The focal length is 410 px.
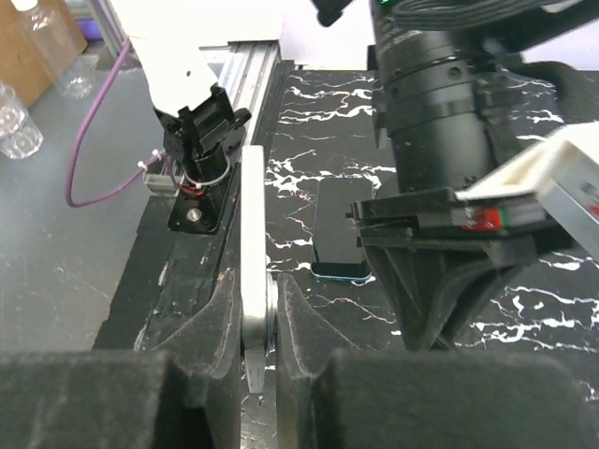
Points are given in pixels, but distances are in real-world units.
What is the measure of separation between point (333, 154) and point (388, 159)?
7.7 centimetres

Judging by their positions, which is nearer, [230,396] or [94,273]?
[230,396]

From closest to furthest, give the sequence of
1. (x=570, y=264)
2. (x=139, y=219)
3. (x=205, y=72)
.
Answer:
1. (x=205, y=72)
2. (x=570, y=264)
3. (x=139, y=219)

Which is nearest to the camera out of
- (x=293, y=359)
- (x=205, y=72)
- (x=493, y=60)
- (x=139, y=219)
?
(x=293, y=359)

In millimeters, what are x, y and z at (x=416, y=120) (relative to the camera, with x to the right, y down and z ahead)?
(54, -49, 196)

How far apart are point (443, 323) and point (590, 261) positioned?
34.4cm

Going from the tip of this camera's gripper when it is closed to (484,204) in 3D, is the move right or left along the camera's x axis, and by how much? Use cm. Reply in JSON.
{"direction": "right", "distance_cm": 8.6}

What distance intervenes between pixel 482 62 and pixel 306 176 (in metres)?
0.388

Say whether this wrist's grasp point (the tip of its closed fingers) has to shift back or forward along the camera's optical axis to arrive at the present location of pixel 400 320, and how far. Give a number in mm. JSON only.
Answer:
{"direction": "forward", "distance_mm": 101}

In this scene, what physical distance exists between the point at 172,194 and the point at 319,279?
0.247m

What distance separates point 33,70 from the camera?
675 mm

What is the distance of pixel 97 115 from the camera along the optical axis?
2.227ft

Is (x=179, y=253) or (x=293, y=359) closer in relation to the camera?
(x=293, y=359)

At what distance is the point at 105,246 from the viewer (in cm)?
52.2

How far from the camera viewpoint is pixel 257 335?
4.30 inches

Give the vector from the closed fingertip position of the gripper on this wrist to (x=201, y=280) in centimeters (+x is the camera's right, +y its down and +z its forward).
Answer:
(-10.7, 4.7, 34.1)

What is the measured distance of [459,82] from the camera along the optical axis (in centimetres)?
18.7

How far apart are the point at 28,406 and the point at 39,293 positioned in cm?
56.0

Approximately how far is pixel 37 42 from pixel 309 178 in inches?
19.65

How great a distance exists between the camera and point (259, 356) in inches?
4.58

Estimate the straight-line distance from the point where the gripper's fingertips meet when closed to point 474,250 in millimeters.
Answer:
90

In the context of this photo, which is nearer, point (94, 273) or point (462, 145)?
point (462, 145)

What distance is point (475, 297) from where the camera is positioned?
22.5cm

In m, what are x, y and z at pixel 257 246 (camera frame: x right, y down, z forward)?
(-0.012, 0.006, 0.117)

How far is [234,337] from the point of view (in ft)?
0.287

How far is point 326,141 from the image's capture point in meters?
0.602

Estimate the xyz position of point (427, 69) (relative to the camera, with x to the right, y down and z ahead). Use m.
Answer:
(0.058, -0.071, 0.190)
